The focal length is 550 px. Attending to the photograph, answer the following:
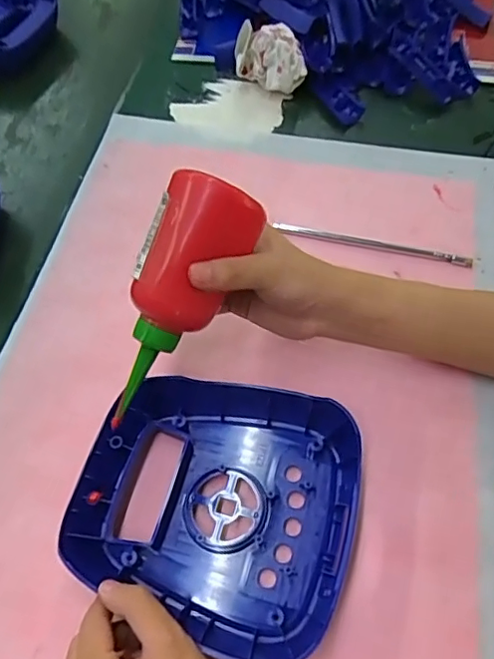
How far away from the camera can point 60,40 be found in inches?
26.99

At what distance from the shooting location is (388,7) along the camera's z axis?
25.08 inches

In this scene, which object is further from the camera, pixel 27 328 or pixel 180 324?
pixel 27 328

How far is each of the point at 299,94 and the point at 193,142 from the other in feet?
0.430

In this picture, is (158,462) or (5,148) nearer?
(158,462)

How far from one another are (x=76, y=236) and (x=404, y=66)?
39.8cm

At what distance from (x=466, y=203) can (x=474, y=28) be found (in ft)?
0.902

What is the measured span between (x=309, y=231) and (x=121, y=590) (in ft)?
1.084

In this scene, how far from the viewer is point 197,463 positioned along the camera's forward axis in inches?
15.73

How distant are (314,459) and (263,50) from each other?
42.5cm

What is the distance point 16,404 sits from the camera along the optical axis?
42.9 centimetres

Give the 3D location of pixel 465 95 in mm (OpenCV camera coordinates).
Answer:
(241, -258, 605)

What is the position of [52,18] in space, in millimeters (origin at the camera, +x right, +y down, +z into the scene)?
(-226, -361, 655)

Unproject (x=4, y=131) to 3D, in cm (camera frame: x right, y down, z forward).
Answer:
(-26.1, -21.4, 60.9)

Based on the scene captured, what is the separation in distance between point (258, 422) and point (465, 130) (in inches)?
15.38

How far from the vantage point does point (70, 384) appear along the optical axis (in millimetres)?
439

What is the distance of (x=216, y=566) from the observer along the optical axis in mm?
365

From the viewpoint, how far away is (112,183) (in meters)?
0.554

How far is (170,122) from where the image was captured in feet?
1.929

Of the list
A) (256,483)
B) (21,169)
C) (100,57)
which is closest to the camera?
(256,483)

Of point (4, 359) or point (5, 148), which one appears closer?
point (4, 359)

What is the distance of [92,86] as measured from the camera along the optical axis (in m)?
0.643

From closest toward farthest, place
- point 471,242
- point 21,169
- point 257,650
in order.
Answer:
point 257,650, point 471,242, point 21,169
